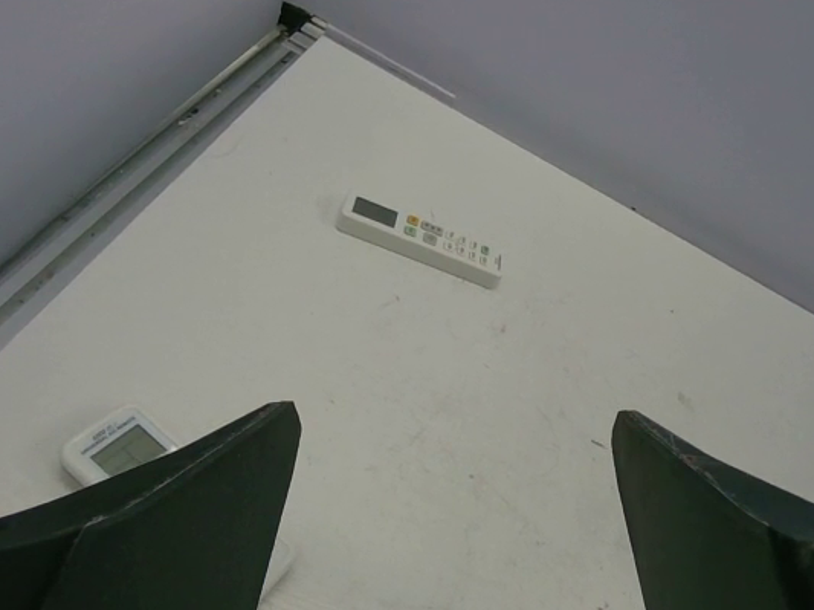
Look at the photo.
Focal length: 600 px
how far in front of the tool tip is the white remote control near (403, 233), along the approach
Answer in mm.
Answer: Approx. 315 mm.
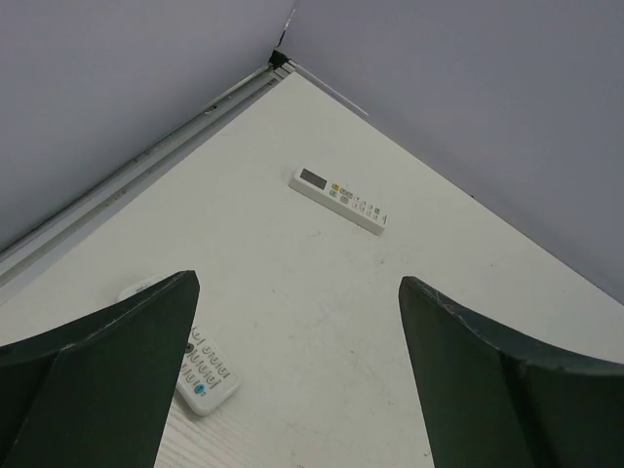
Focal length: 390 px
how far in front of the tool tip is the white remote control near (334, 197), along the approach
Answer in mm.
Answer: Approx. 295 mm.
